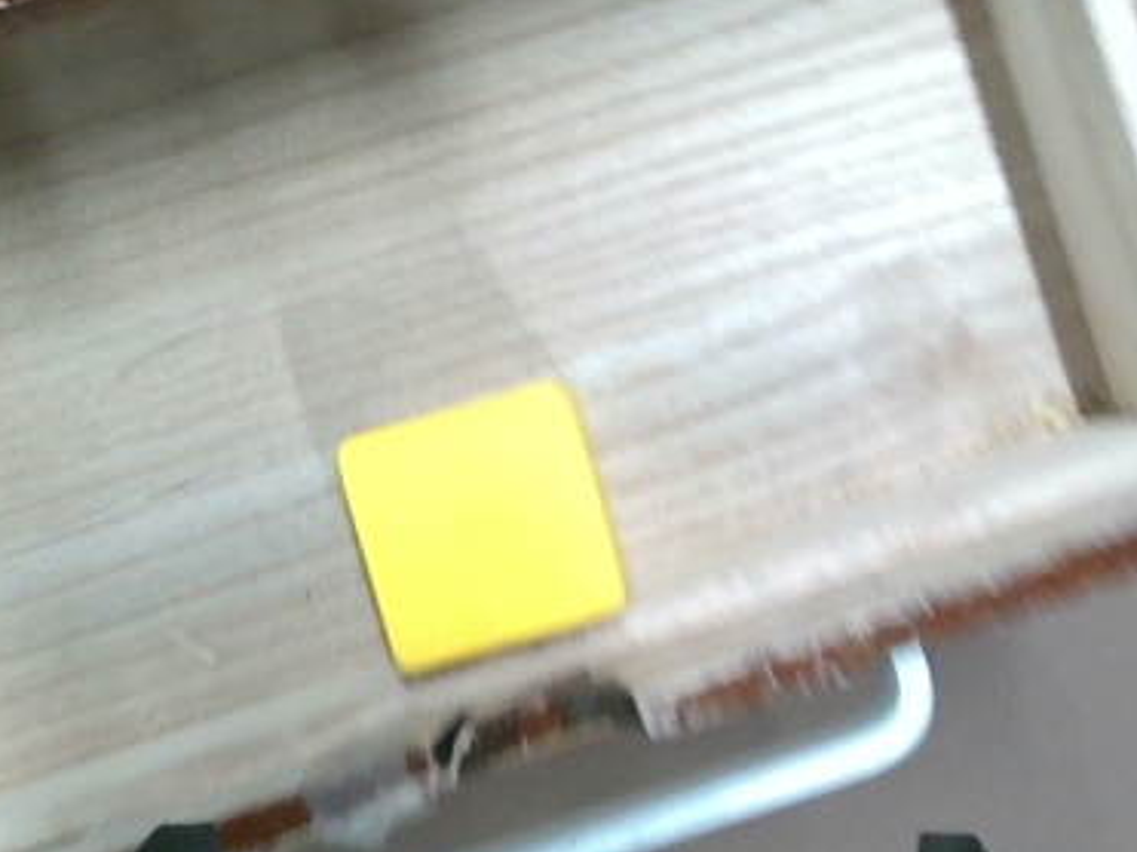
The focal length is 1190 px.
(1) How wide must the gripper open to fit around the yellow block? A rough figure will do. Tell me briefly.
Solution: About 2 inches across.
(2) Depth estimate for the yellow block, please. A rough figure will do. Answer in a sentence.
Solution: It's roughly 9 inches from the lens.
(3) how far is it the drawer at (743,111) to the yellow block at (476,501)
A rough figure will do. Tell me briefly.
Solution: Around 5 inches.
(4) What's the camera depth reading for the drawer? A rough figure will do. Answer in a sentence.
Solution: It's about 11 inches away.
